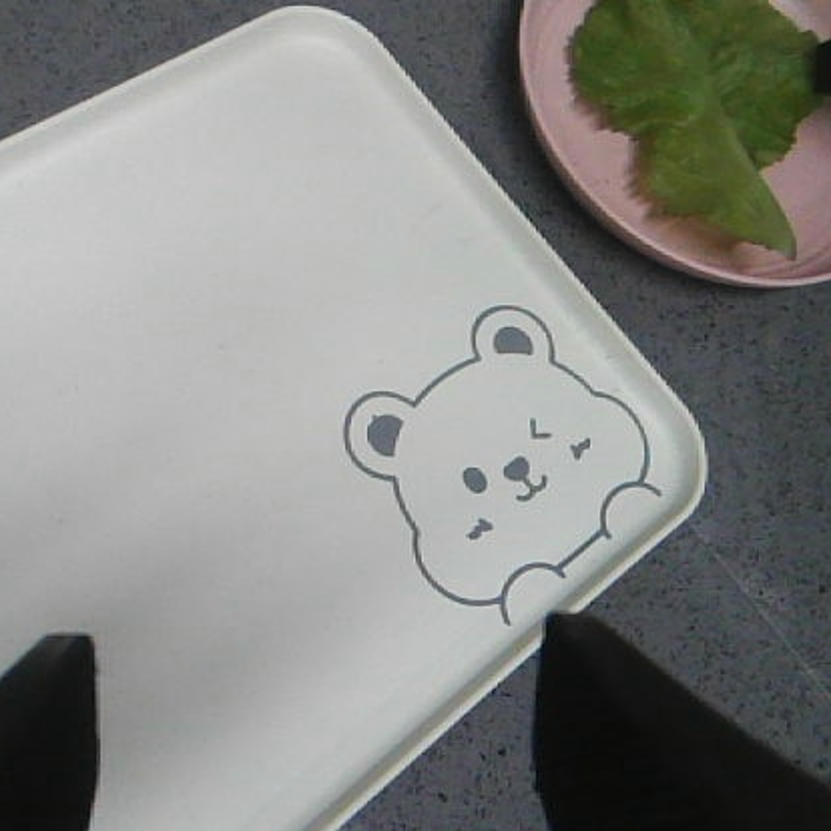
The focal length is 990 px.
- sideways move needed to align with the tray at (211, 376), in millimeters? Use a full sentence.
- Laterally, the tray at (211, 376) lies away from the gripper tips by 34mm left.
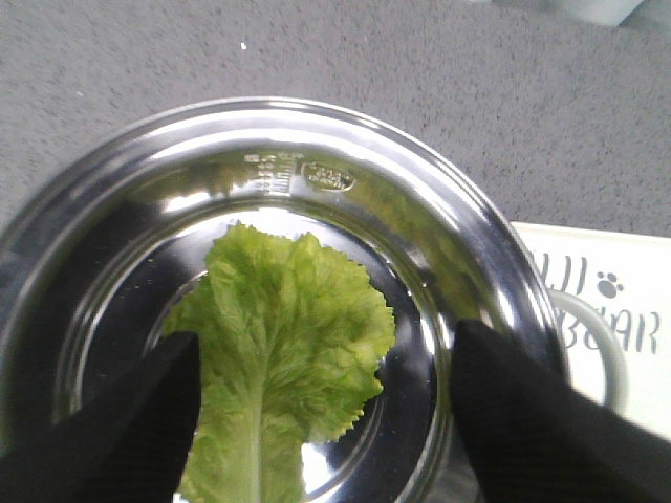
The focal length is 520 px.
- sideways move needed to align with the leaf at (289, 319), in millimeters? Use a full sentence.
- Laterally, the leaf at (289, 319) lies away from the gripper tips by 15mm left.
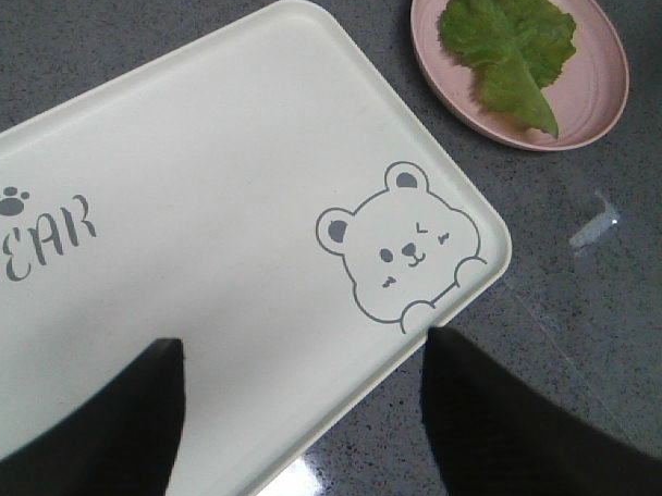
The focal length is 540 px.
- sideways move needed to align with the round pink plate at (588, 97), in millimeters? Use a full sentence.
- Laterally, the round pink plate at (588, 97) lies away from the gripper tips by 252mm right.
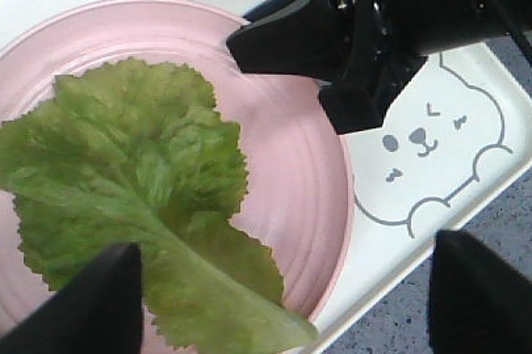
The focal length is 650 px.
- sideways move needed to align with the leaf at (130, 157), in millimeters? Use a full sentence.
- Laterally, the leaf at (130, 157) lies away from the gripper tips by 72mm left.
